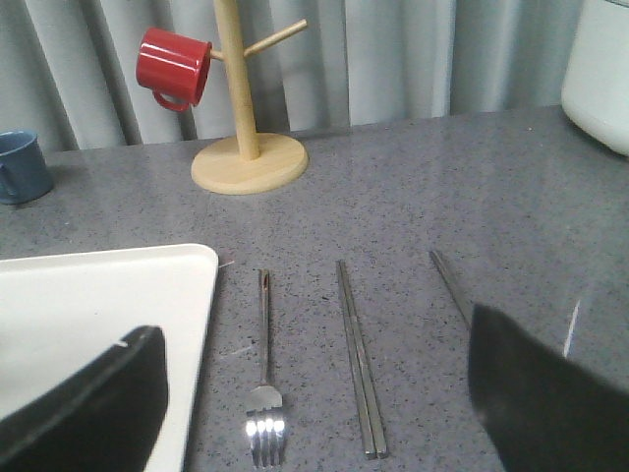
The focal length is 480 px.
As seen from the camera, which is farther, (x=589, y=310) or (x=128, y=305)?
(x=128, y=305)

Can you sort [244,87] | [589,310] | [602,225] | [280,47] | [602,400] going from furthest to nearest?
[280,47] → [244,87] → [602,225] → [589,310] → [602,400]

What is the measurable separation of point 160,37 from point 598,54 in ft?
1.580

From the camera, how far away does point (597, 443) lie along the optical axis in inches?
2.70

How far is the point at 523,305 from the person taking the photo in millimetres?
389

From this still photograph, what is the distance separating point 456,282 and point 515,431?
329mm

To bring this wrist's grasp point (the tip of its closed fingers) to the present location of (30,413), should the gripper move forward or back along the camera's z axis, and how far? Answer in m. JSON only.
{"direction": "back", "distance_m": 0.039}

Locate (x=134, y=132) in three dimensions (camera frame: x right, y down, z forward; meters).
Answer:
(-0.266, -0.138, 0.729)

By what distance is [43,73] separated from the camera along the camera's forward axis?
67.5 cm

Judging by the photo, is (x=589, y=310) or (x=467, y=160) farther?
(x=467, y=160)

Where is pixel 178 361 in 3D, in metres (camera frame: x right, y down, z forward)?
(-0.100, 0.103, 0.366)

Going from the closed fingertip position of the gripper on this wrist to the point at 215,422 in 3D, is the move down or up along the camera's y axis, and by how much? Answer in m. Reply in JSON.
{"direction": "down", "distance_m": 0.099}

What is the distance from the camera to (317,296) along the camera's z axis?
0.415 metres

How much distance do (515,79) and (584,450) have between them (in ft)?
2.374

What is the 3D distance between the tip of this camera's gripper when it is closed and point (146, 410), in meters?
0.041

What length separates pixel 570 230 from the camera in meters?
0.464

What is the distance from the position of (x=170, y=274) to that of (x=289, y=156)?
0.232m

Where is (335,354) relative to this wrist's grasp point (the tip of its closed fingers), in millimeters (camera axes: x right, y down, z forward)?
(15, 65, 246)

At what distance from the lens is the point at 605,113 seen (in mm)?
543

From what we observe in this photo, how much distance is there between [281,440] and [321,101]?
0.506m

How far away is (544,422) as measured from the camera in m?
0.084

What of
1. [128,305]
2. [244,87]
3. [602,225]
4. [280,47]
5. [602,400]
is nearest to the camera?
[602,400]

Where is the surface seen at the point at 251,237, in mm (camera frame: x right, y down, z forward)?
(-62, 13, 494)

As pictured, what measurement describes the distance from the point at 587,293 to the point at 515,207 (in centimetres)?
13.0

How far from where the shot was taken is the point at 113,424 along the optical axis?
0.290ft

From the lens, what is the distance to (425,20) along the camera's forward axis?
64.1 centimetres

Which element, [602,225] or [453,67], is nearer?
[602,225]
